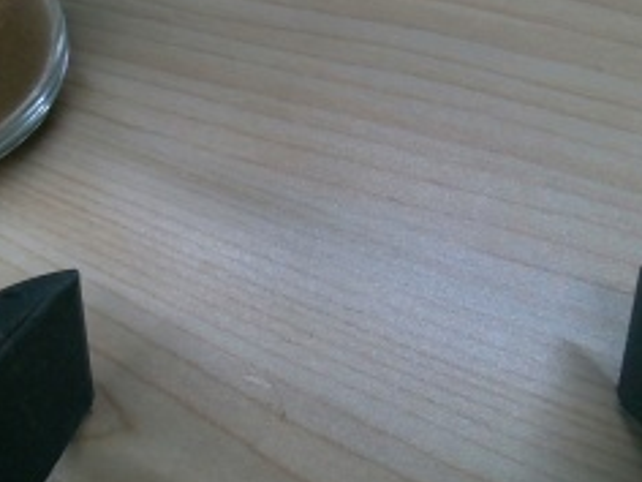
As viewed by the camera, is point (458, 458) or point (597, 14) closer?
point (458, 458)

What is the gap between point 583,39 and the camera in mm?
140

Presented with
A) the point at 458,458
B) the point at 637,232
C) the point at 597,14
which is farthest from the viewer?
the point at 597,14

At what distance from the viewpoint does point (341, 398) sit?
0.323 ft

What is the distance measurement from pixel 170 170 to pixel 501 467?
0.081 meters

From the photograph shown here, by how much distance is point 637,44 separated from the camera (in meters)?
0.139

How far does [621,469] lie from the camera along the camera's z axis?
0.095 m

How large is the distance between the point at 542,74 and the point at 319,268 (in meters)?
0.069

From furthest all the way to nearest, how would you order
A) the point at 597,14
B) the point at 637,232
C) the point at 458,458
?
the point at 597,14 > the point at 637,232 > the point at 458,458

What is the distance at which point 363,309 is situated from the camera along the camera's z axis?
0.348ft

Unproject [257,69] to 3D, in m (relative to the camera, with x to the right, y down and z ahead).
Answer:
(-0.014, -0.038, 0.132)

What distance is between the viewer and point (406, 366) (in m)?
0.102

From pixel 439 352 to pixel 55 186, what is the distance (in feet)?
0.264

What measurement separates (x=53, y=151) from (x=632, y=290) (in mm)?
116

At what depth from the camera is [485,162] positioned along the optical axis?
0.122 meters

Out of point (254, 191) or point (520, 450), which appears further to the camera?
point (254, 191)

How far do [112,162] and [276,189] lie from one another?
3.4 cm

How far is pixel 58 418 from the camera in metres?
0.075

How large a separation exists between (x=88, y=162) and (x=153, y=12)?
0.045 metres

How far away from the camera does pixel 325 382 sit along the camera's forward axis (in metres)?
0.100

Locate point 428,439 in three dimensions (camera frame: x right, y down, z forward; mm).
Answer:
(17, 32, 96)

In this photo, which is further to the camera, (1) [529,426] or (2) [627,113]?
(2) [627,113]

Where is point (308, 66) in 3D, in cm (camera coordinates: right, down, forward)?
(-0.3, -3.9, 13.3)
